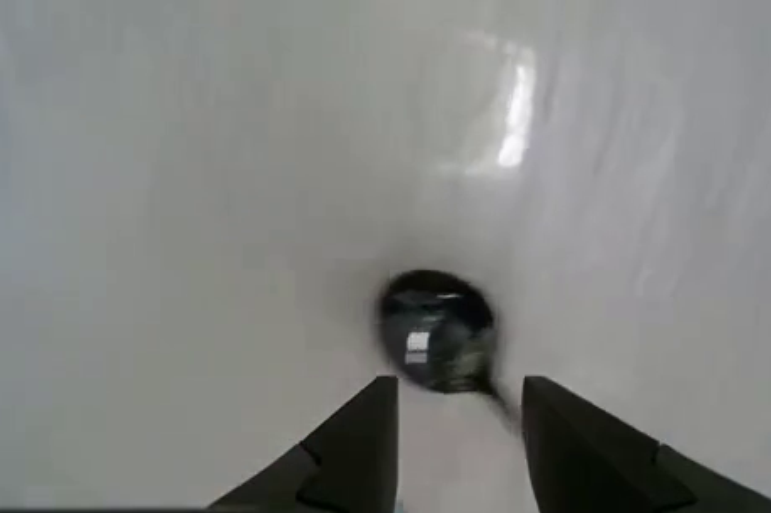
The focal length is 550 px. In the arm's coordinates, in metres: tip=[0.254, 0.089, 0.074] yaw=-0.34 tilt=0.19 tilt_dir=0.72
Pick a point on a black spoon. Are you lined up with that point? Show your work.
Black spoon: at (434, 313)
Going straight down, the gripper lands at: (426, 327)
Error right in the image ≈ 0.003 m
Error up in the image ≈ 0.004 m
Image right, in the arm's axes = (cos(yaw), sin(yaw)) = (cos(-0.34), sin(-0.34)) = (0.943, -0.333)
Image up, in the arm's axes = (-sin(yaw), cos(yaw)) = (0.333, 0.943)
Move = error right * image right + error up * image up = 0.003 * (0.943, -0.333) + 0.004 * (0.333, 0.943) = (0.004, 0.003) m
Target = tip + move = (0.254, 0.089) + (0.004, 0.003) = (0.258, 0.092) m
Length of the move = sqrt(0.004^2 + 0.003^2) = 0.005 m
Lined up (within 0.02 m)? 0.005 < 0.02, so yes
